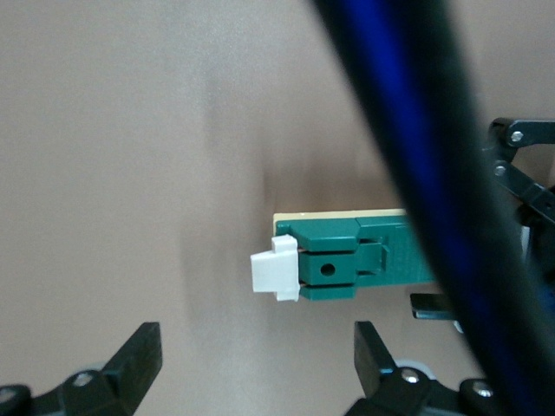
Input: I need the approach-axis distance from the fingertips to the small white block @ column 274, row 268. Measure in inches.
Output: 1.2
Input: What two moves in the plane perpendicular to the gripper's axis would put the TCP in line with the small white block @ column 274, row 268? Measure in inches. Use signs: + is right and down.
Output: 0.3, -0.9
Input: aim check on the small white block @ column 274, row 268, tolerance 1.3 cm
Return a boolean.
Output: False
